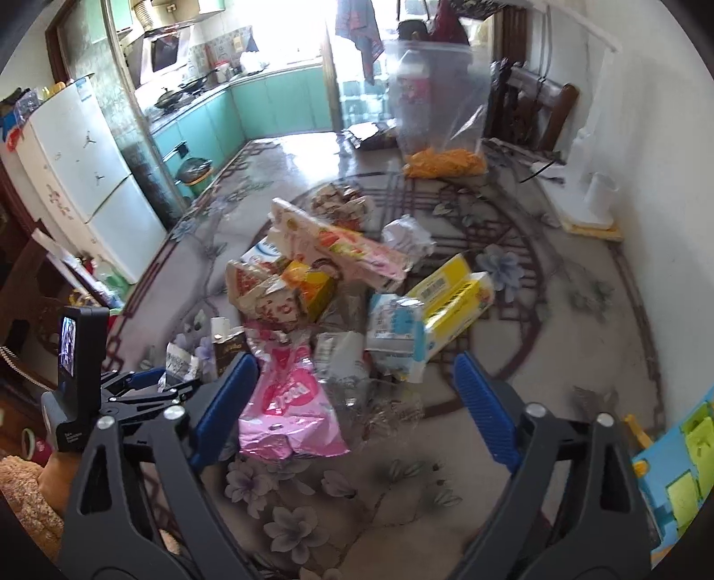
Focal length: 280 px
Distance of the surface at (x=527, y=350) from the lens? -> Its depth is about 25.8 centimeters.
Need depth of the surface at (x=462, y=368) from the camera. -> 10.6 centimeters from the camera.
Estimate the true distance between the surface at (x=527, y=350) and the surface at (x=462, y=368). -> ~21.6 centimeters
